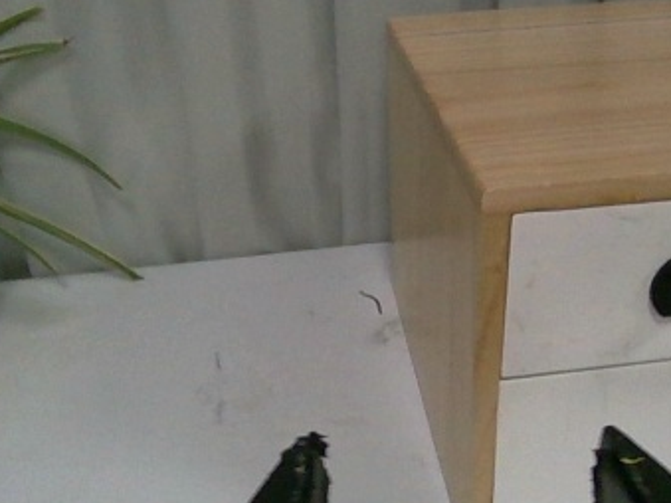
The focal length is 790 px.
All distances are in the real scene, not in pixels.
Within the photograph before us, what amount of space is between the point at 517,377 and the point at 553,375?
15mm

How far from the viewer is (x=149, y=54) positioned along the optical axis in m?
0.570

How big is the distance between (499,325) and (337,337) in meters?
0.260

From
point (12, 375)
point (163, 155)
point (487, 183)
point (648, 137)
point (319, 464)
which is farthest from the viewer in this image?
point (163, 155)

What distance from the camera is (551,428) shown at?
0.346 metres

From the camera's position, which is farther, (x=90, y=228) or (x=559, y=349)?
(x=90, y=228)

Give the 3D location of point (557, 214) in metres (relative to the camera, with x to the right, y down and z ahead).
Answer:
(0.083, -0.014, 0.291)

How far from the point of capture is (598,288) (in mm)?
309

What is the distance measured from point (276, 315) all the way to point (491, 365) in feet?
0.942

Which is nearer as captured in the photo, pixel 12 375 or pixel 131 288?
pixel 12 375

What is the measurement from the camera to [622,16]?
0.487 metres

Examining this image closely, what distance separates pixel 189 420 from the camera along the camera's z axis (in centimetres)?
49.6

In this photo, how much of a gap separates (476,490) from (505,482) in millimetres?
14

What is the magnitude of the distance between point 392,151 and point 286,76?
10.7 cm

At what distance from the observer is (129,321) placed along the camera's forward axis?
23.35 inches

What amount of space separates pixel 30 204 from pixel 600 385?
1.484 ft

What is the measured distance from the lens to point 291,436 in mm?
480

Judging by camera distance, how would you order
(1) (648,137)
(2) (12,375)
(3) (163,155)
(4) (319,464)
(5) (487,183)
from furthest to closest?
(3) (163,155) → (2) (12,375) → (1) (648,137) → (5) (487,183) → (4) (319,464)

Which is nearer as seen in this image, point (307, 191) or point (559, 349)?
point (559, 349)

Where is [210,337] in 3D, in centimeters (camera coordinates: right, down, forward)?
(-8.9, 6.2, 57.2)

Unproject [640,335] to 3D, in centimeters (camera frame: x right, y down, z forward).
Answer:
(12.7, 3.5, 32.4)

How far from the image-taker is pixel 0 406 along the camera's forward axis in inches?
20.26

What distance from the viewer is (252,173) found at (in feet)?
2.039
